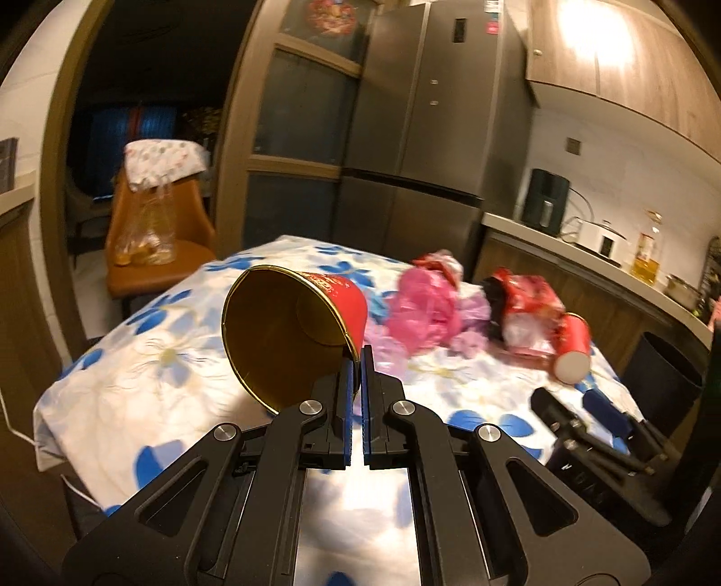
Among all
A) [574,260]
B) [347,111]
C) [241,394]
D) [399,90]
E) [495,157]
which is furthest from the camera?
[347,111]

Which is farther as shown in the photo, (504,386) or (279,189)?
(279,189)

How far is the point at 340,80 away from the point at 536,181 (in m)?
1.107

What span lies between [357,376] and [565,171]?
164.9 cm

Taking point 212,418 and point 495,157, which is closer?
point 212,418

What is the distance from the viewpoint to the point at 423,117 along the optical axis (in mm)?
937

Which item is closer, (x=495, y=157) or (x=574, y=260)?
(x=574, y=260)

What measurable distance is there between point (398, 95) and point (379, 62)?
26.4 cm

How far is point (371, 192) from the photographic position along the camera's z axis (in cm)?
119.8

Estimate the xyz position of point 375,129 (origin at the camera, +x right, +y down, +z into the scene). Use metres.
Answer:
(0.081, -0.726, 1.115)

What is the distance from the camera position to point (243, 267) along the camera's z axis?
40.3 centimetres

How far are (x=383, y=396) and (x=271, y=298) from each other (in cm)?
9.5

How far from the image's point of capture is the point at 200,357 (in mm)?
205

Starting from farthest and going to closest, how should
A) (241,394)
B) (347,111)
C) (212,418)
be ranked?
(347,111)
(241,394)
(212,418)

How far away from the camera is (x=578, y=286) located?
0.765 meters

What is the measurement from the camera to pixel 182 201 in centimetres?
96.4

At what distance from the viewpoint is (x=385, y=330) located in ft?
0.967

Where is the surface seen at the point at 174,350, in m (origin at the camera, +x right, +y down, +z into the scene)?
(-0.166, 0.058, 0.203)

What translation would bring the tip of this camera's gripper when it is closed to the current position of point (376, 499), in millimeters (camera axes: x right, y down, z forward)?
(12, 98, 3)

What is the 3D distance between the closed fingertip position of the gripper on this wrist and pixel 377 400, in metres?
0.046

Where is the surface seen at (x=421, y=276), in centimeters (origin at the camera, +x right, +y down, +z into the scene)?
(7.5, -1.3, 31.9)

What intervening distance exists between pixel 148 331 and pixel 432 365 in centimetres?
30.6

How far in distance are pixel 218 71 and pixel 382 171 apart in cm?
191.0

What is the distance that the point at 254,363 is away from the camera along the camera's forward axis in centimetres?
14.1

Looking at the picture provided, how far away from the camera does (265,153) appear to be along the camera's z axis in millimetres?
1062

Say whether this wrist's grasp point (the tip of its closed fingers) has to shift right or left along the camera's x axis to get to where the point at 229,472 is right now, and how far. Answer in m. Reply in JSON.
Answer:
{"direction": "left", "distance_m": 0.033}

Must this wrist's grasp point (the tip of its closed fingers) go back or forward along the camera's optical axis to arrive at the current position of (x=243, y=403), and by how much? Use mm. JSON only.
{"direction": "forward", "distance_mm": 47}
